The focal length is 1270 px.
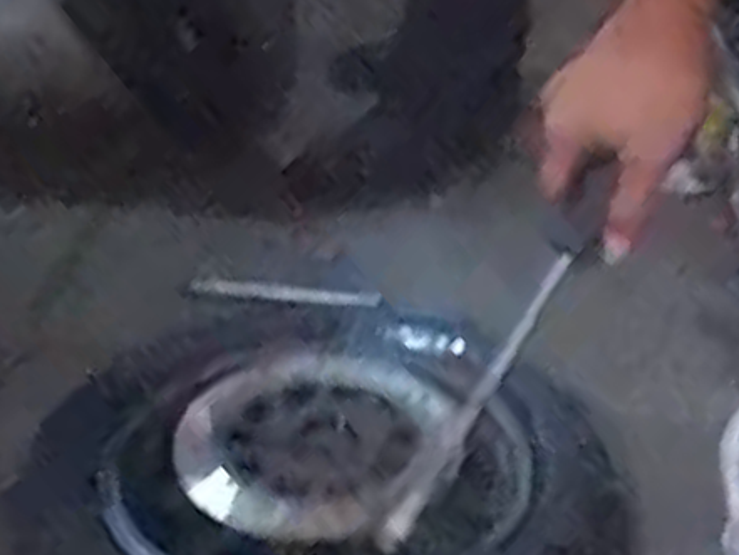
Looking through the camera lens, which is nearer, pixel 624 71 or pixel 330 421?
pixel 624 71

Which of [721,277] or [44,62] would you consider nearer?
[721,277]

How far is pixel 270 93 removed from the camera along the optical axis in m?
1.973

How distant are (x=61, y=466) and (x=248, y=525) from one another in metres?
0.175

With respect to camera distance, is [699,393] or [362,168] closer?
[699,393]

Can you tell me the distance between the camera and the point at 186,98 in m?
1.837

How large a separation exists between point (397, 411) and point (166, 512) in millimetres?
218

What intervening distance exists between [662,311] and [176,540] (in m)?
0.514

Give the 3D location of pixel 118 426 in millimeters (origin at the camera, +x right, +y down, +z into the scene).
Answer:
(-201, 121, 1038)

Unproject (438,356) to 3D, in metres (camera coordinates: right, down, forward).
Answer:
(0.059, 0.068, 1.085)

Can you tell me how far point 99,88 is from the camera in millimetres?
1634

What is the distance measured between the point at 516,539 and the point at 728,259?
19.62 inches

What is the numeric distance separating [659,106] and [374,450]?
40.7 centimetres

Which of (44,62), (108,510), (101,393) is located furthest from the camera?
(44,62)

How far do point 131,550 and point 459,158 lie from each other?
0.809 meters

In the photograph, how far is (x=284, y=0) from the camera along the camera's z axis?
197.0 centimetres

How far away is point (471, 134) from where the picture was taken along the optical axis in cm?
162.9

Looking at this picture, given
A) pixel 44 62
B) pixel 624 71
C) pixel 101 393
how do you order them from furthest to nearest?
pixel 44 62 > pixel 101 393 > pixel 624 71

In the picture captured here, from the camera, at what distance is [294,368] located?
3.425ft

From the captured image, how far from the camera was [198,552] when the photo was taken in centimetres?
106.5

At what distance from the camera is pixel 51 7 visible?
4.833ft

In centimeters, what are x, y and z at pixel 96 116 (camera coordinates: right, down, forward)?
(-34.2, -20.0, 166.7)

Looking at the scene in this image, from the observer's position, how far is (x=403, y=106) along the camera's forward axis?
5.425 ft
